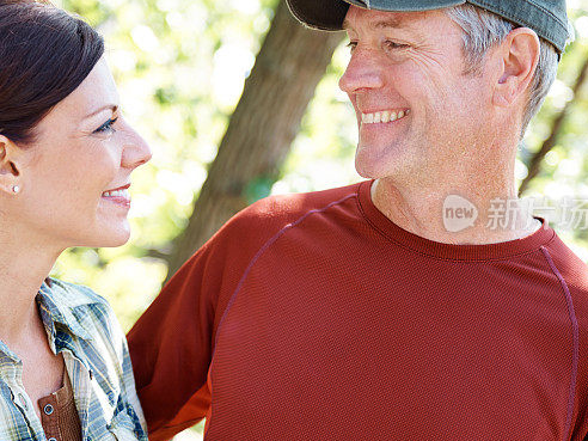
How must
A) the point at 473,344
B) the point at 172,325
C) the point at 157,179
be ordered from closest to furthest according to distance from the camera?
the point at 473,344
the point at 172,325
the point at 157,179

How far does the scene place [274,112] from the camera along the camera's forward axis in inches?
112

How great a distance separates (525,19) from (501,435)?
2.78 ft

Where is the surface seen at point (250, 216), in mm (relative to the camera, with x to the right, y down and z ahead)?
(-106, -9, 2010)

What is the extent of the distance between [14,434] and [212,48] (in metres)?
3.09

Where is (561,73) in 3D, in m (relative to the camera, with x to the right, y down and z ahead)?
(1.61, -0.89, 5.19)

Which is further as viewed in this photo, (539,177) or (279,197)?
(539,177)

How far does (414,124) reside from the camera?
1772 mm

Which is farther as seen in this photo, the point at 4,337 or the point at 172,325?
the point at 172,325

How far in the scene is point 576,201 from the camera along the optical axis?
10.4 ft

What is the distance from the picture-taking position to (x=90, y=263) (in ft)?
13.8

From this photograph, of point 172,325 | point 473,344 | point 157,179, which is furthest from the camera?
point 157,179

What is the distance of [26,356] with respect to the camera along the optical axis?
5.63ft

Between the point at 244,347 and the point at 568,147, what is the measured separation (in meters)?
3.66

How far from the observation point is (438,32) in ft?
5.76

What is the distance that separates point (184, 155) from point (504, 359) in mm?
2733

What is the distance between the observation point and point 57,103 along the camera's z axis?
1615 millimetres

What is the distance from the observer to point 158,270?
4150mm

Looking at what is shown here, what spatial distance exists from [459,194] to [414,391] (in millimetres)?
435

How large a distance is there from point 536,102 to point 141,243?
2.60m

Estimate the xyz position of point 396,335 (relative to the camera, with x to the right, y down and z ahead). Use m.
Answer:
(0.21, 0.23, 1.72)

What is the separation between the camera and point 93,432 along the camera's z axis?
171 centimetres

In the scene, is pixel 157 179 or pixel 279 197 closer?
pixel 279 197
